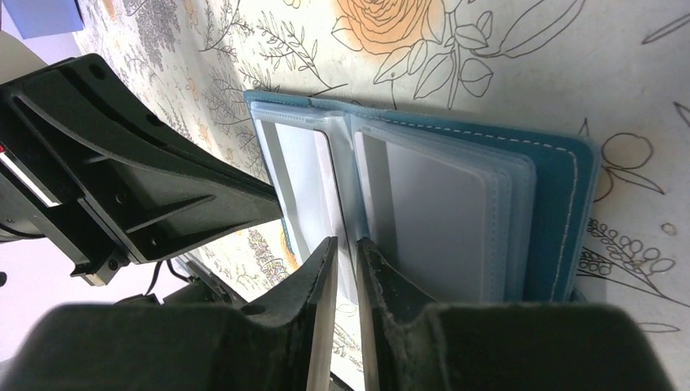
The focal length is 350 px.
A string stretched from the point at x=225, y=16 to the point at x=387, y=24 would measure 0.11 m.
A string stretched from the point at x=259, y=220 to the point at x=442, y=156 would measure 0.12 m.
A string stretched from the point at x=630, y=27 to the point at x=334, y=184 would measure 0.10 m.
